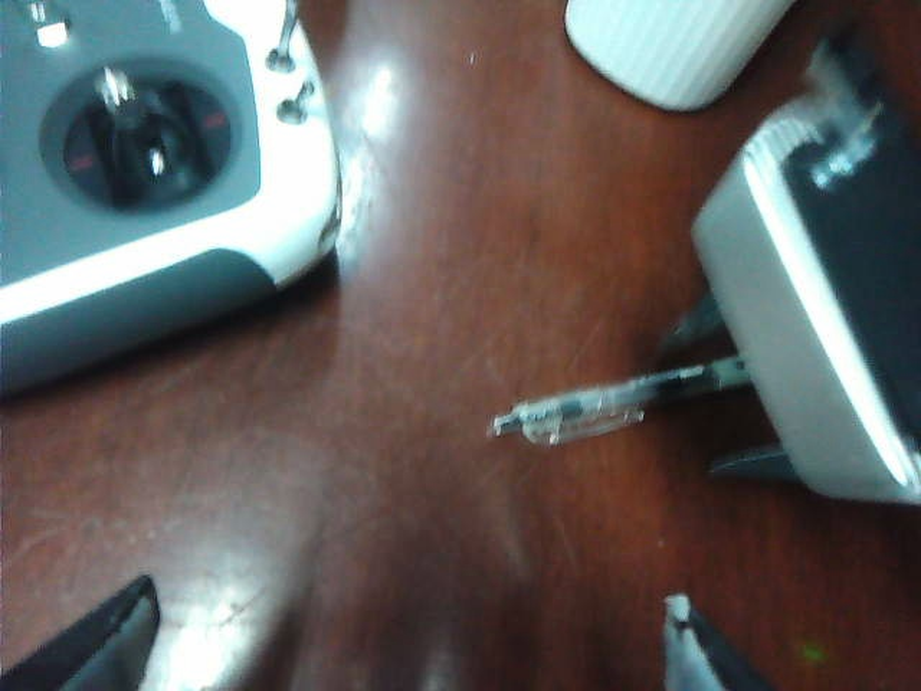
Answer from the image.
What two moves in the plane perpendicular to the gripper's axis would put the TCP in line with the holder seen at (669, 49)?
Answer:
Right: 89 mm, up: 55 mm
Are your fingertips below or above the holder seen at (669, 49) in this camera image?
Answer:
Below
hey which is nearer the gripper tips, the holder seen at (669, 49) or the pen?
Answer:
The pen
